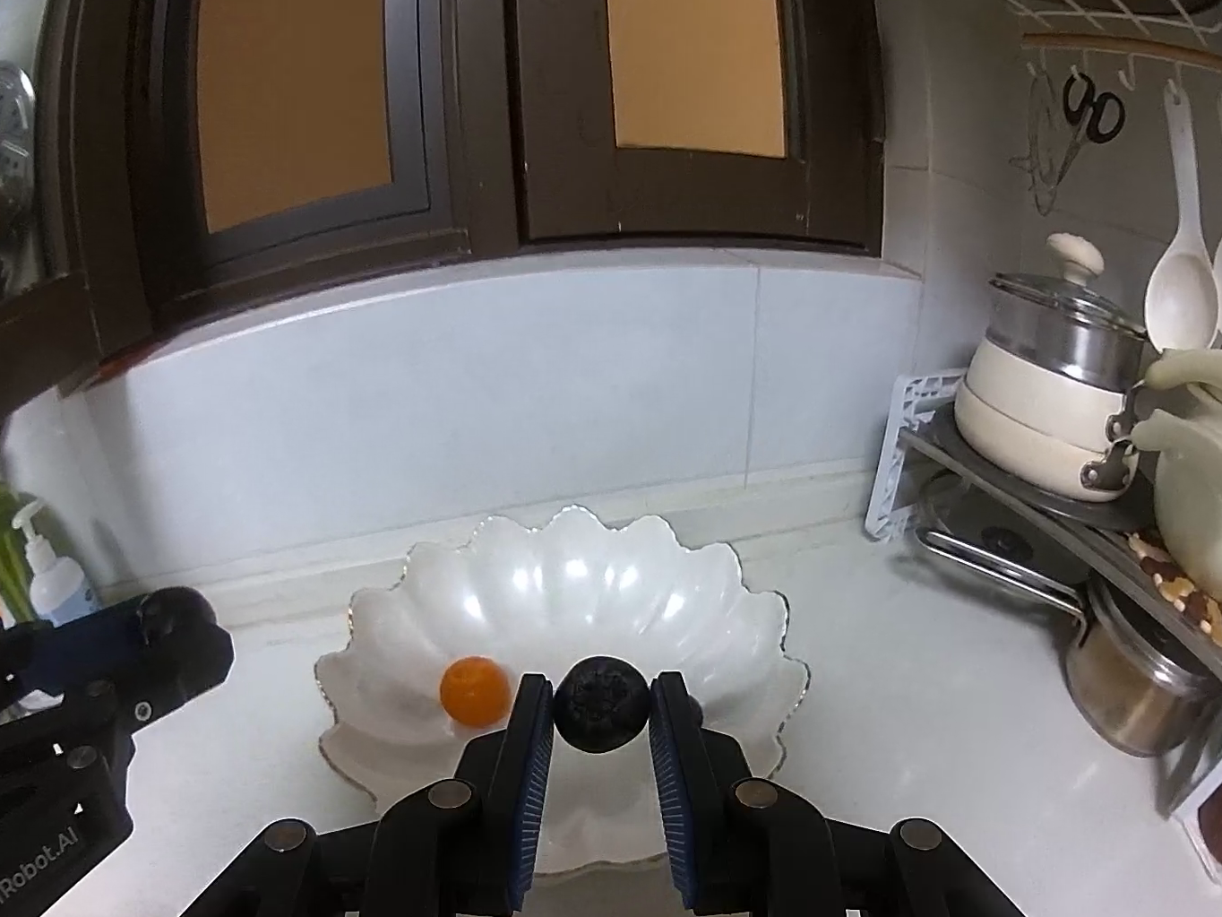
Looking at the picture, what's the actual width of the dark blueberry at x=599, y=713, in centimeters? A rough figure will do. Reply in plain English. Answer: Side to side, the width of the dark blueberry at x=599, y=713 is about 2 cm.
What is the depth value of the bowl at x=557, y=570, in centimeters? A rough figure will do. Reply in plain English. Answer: The camera is separated from the bowl at x=557, y=570 by 42 cm.
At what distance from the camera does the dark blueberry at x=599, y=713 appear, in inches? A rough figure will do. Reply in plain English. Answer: From where the picture was taken, the dark blueberry at x=599, y=713 is about 5 in away.
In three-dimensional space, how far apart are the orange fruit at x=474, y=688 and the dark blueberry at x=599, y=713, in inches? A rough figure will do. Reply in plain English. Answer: As the crow flies, the orange fruit at x=474, y=688 to the dark blueberry at x=599, y=713 is 9 in.
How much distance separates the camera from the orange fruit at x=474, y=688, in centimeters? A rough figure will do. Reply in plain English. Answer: The estimated depth of the orange fruit at x=474, y=688 from the camera is 32 cm.
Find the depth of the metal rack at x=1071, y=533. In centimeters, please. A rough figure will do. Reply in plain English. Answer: Seen from the camera, the metal rack at x=1071, y=533 lies at a depth of 27 cm.
